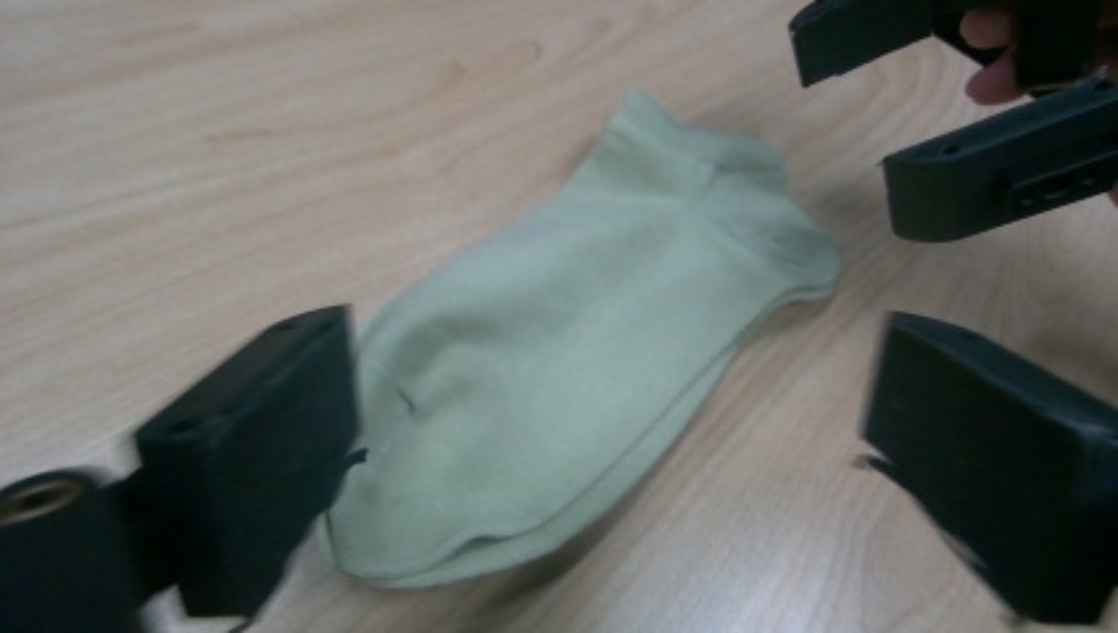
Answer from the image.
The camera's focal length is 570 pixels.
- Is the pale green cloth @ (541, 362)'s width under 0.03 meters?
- No
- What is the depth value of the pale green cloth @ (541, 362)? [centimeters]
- 15.9 centimeters
